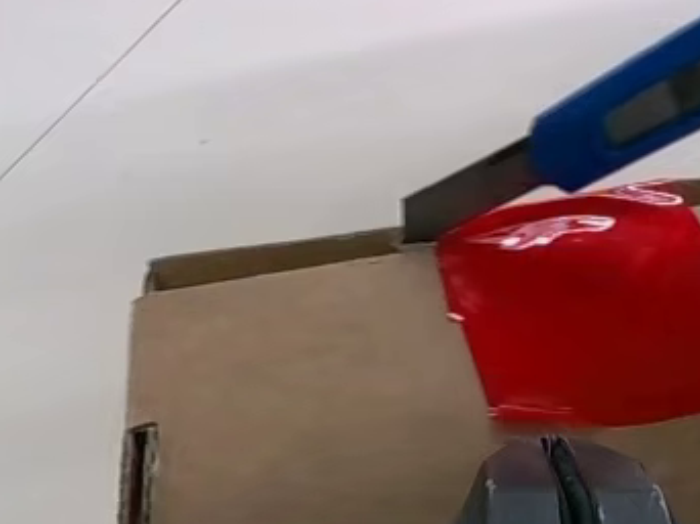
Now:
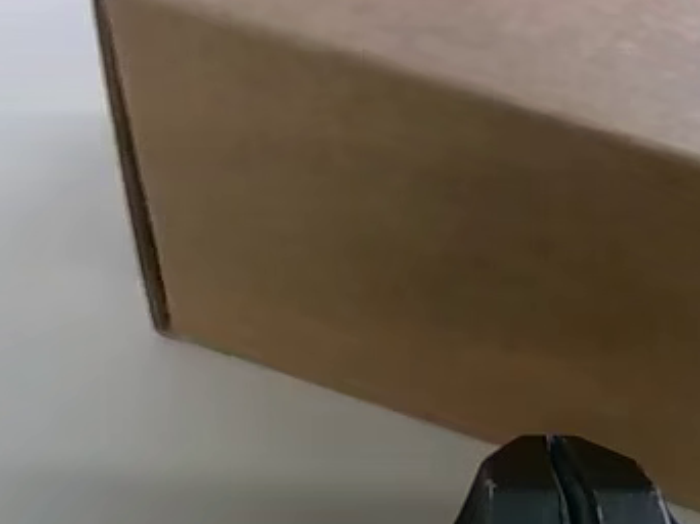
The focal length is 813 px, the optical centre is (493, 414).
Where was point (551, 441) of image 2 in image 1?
on the gripper
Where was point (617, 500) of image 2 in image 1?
on the gripper
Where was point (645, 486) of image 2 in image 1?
on the gripper
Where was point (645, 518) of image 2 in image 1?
on the gripper
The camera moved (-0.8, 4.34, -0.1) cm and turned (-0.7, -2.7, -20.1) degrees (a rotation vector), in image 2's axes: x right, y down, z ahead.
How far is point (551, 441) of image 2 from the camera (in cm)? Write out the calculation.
Match in image 1: it moves with the camera, so can't triangulate
Estimated depth ≈ 8.2 cm
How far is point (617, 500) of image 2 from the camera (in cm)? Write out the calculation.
Match in image 1: it moves with the camera, so can't triangulate
Estimated depth ≈ 7.2 cm
